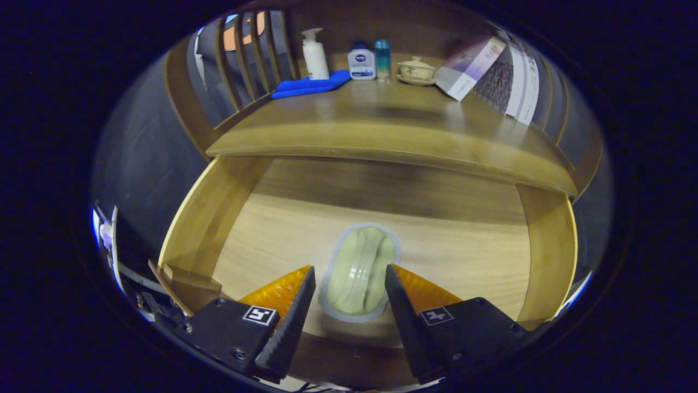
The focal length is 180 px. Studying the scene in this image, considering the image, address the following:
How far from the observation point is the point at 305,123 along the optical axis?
181 millimetres

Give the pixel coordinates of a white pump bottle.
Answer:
[315, 54]

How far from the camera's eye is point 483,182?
0.801 feet

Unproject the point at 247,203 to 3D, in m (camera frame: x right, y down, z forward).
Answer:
(-0.185, 0.010, 0.266)

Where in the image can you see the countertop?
(381, 125)

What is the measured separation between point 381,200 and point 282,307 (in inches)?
7.94

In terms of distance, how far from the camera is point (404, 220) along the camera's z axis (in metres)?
0.224

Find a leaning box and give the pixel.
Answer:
(469, 68)

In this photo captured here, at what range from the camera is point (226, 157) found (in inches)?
7.94

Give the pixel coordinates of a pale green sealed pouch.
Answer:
(360,270)

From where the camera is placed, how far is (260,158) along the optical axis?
280 millimetres

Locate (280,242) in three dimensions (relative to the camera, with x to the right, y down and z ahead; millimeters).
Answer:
(-102, 69, 223)

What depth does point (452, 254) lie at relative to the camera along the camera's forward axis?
18.7 centimetres

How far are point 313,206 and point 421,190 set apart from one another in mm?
162

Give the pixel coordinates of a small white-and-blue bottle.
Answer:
[361,64]

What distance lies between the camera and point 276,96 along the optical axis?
0.273 m

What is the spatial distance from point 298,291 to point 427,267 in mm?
156

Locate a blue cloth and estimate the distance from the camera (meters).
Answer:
(311, 85), 0.265 meters

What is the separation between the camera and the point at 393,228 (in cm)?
21.9

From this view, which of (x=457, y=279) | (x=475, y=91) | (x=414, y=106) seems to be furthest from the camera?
(x=475, y=91)

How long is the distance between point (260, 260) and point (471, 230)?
0.300 m

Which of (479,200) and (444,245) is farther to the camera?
(479,200)

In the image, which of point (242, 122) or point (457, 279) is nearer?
point (457, 279)
